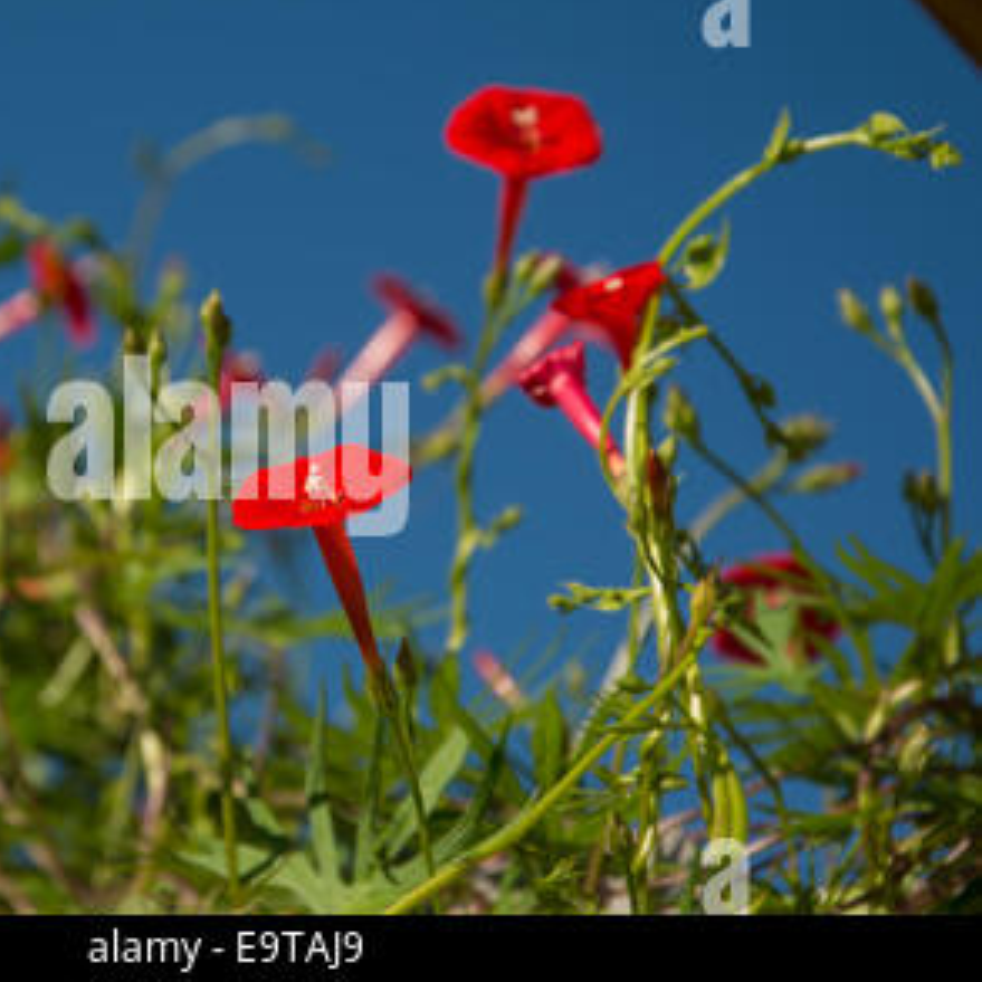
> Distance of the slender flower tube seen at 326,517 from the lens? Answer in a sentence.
By my estimate, the slender flower tube seen at 326,517 is 309 mm from the camera.
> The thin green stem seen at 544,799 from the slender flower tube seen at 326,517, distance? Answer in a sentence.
The direct distance between the thin green stem seen at 544,799 and the slender flower tube seen at 326,517 works out to 46 mm.
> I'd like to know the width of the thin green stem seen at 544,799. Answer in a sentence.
The breadth of the thin green stem seen at 544,799 is about 2 mm.
